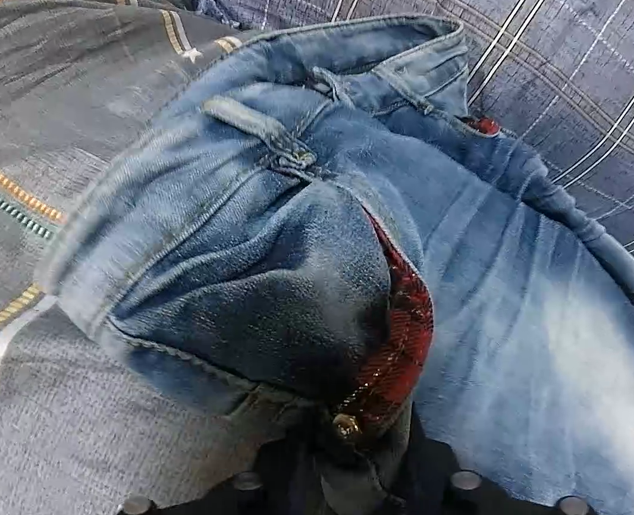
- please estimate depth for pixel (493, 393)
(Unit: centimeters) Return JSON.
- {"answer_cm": 13.3}
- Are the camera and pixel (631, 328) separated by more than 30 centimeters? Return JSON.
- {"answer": false}
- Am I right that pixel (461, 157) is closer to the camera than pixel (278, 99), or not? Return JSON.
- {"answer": false}
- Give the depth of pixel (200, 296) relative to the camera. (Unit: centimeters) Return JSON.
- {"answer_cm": 10.3}
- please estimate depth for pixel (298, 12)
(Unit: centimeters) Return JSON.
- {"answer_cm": 29.9}
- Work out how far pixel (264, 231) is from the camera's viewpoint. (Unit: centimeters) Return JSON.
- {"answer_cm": 11.7}
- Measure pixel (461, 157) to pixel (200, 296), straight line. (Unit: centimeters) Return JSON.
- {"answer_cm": 17.3}
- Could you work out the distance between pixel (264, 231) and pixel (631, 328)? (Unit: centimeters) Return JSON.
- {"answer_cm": 22.8}
